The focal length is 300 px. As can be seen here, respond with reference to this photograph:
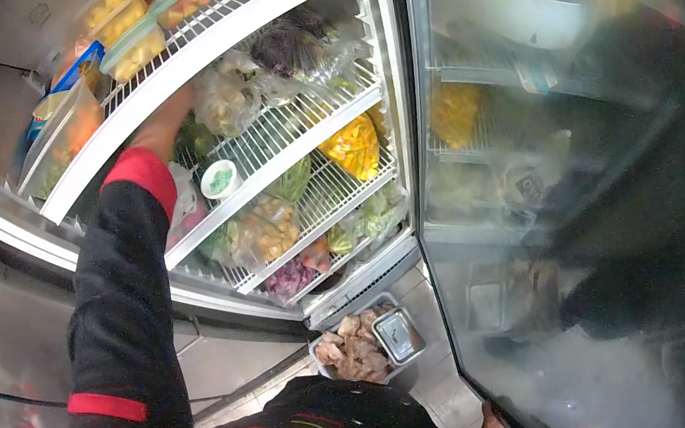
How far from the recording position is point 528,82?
850mm

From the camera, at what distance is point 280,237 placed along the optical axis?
0.743m

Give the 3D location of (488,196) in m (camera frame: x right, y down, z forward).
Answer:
(0.630, -0.073, 1.180)

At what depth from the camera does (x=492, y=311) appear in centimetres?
128.8

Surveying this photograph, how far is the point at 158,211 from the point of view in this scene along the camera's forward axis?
1.003 ft

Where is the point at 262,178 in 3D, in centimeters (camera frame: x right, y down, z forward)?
(-13.8, -6.1, 50.1)

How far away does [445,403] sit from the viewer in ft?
4.050

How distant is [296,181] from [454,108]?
0.472 m

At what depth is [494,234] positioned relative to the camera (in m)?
1.236

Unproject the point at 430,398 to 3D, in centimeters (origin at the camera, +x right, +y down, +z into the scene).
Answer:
(43.4, 91.6, 122.4)

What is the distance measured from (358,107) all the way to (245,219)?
1.404ft

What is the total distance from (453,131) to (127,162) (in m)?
0.748

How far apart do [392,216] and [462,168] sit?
12.29 inches

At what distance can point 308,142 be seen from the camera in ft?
1.687

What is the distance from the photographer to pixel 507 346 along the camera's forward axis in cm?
121.1

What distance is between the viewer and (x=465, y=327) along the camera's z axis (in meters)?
1.291

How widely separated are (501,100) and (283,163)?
0.880m
